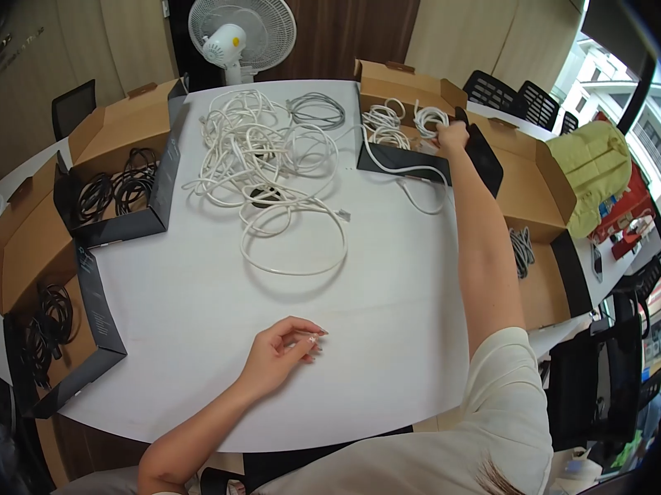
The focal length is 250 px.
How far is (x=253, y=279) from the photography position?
1.226 feet

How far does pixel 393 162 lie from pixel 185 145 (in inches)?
20.43

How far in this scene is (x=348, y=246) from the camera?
1.388 feet

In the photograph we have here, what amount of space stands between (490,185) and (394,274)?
0.384m

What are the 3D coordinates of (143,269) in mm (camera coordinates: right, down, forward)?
(-313, 39, 340)

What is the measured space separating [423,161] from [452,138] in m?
0.139

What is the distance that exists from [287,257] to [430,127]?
1.433 feet

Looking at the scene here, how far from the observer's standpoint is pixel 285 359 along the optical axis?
0.275 meters

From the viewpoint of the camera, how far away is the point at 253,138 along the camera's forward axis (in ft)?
1.732

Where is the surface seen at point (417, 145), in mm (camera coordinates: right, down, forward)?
(217, -247, 560)

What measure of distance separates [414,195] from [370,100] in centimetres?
29.5

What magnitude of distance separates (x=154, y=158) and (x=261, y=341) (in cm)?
46.1

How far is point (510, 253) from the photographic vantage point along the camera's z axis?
0.817ft

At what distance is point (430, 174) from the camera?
1.793ft

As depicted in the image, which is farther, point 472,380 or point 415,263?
point 415,263

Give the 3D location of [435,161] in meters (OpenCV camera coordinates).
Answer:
(0.249, -0.200, 0.537)

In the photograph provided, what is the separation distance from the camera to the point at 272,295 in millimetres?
366

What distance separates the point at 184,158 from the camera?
513mm

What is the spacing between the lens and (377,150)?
536 mm
